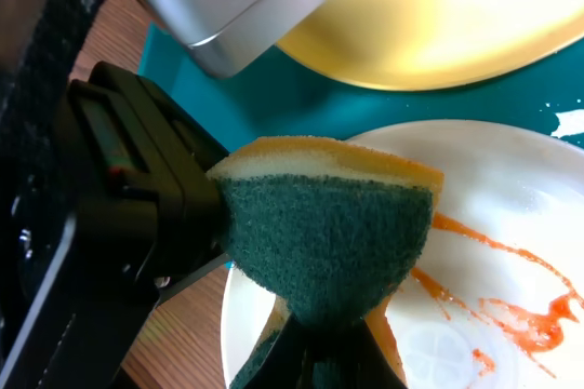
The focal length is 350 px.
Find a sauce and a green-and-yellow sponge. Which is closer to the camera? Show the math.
Sauce: at (522, 313), depth ~ 13.3 cm
Green-and-yellow sponge: at (328, 238), depth ~ 7.6 cm
Comparison: 7.6 < 13.3
Answer: green-and-yellow sponge
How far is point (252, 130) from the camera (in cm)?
18.6
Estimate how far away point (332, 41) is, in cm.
15.1
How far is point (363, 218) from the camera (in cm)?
7.5
